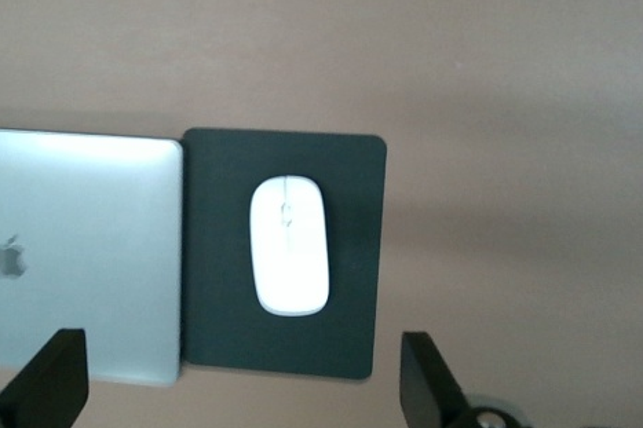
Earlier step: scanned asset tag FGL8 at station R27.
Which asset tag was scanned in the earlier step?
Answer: Asset tag FGL8
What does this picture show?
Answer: It shows a white mouse on a dark pad beside a silver laptop, seen from above a robot gripper.
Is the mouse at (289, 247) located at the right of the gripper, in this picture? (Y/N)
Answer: Y
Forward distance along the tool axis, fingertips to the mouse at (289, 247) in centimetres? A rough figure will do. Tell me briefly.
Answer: Around 25 cm to go.
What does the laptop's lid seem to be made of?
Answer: It seems to be made of smooth, silvery metal.
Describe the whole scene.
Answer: A white computer mouse rests on a dark mouse pad on a plain brownish surface. To the left of the pad is a closed silver laptop with an Apple logo, partly out of view. Two black gripper fingers reach in from the bottom of the picture.
